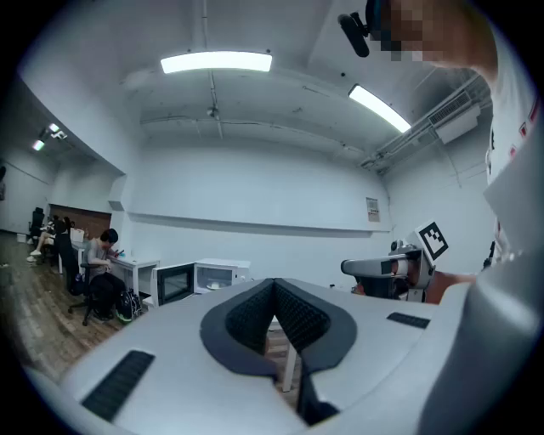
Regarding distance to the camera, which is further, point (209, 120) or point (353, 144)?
point (353, 144)

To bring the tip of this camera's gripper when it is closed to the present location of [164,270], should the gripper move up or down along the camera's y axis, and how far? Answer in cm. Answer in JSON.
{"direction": "down", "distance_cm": 24.3}

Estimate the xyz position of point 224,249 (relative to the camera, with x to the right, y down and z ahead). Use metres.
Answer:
(-0.744, 0.513, 1.923)

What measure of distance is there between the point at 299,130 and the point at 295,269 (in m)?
2.398

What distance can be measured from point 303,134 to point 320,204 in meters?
1.347

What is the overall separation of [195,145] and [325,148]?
2.573 m

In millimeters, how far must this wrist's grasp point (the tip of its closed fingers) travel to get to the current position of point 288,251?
2073

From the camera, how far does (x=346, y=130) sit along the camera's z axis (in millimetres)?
2015

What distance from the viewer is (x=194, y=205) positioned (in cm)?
182.7

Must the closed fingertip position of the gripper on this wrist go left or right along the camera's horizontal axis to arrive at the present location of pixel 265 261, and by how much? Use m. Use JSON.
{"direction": "left", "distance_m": 0.110}

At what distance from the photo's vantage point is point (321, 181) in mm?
2328

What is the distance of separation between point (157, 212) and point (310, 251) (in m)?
2.678

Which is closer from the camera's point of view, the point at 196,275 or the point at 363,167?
the point at 196,275

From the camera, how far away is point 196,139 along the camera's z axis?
2.036 meters

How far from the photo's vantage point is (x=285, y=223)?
2.029 metres

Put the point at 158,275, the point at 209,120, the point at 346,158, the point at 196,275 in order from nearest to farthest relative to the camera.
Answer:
the point at 158,275, the point at 196,275, the point at 209,120, the point at 346,158

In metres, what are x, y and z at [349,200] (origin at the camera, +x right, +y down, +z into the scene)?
(1.587, -0.328, 2.374)

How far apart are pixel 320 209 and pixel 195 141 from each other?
2670 millimetres

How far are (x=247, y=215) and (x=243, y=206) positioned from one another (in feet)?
0.537

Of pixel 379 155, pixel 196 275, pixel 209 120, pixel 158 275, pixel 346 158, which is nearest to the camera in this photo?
pixel 158 275

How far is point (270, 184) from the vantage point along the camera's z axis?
211.8 centimetres

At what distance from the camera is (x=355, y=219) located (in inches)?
91.18

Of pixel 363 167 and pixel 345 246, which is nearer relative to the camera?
pixel 345 246

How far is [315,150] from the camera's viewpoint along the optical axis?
2.466 metres

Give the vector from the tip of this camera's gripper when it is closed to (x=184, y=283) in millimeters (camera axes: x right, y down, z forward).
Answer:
(-612, 404, 612)

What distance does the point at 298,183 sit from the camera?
2223mm

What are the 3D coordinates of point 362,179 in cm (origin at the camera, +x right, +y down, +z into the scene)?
(212.0, -87.5, 257.9)
